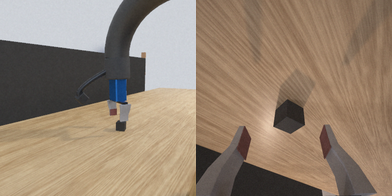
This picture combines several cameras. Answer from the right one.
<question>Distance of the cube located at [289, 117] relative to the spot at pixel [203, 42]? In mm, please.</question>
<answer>98 mm</answer>
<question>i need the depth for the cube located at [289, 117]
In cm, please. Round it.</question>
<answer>11 cm</answer>
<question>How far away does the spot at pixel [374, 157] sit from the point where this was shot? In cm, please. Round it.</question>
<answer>26 cm</answer>
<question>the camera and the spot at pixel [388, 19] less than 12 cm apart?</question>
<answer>yes</answer>
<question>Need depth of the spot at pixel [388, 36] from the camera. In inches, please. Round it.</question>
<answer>3 in</answer>
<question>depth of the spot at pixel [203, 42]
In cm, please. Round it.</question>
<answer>9 cm</answer>
